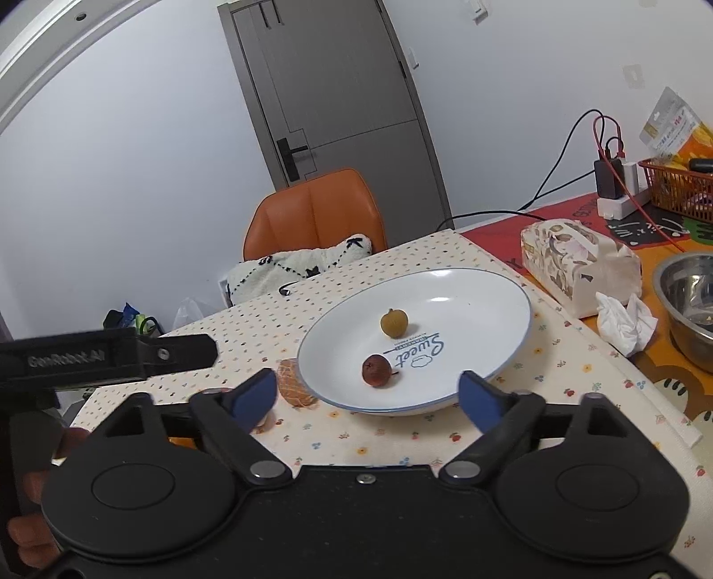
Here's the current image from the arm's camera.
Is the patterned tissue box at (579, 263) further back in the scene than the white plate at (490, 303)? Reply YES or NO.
NO.
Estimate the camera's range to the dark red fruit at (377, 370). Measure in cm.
25.8
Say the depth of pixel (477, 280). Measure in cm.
31.8
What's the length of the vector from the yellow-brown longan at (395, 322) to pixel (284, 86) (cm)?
163.8
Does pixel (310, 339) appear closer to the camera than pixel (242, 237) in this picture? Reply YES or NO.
YES.
